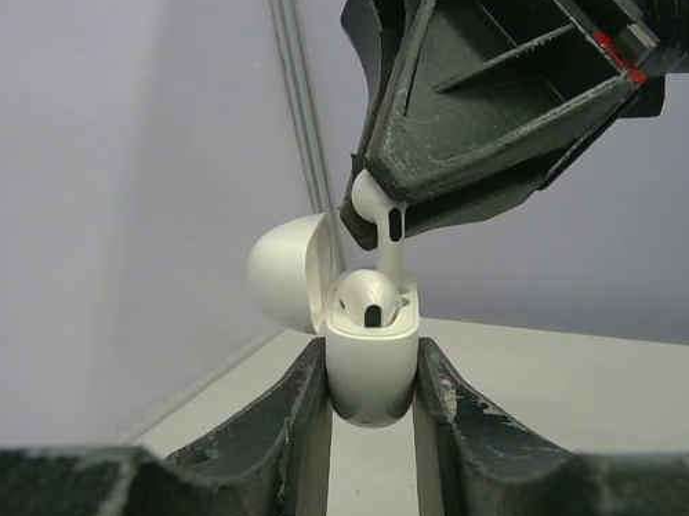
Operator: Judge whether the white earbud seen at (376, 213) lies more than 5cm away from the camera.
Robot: Yes.
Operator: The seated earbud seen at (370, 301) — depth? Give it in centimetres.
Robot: 11.1cm.
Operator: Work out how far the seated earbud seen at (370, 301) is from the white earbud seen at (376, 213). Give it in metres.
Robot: 0.022m.
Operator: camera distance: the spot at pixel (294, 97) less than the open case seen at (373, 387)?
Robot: No.
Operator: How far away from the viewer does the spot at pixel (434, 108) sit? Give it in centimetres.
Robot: 13.2cm.
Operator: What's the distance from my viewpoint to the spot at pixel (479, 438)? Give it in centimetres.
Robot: 7.9cm.
